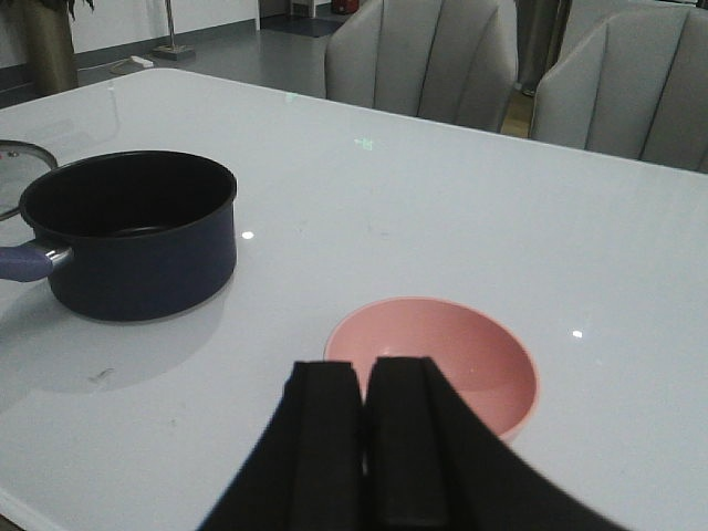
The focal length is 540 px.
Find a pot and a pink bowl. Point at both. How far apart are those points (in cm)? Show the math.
Pot: pixel (134, 243), depth: about 40.5 cm
Pink bowl: pixel (478, 354), depth: about 39.4 cm
Gap across the image: about 26.5 cm
Depth gap = 40.5 - 39.4 = 1.1 cm
Distance = sqrt(gap across the image^2 + depth gap^2) = sqrt(26.5^2 + 1.1^2) = 26.5 cm
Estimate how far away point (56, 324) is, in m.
0.446
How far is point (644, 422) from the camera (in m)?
0.391
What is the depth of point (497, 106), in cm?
123.8
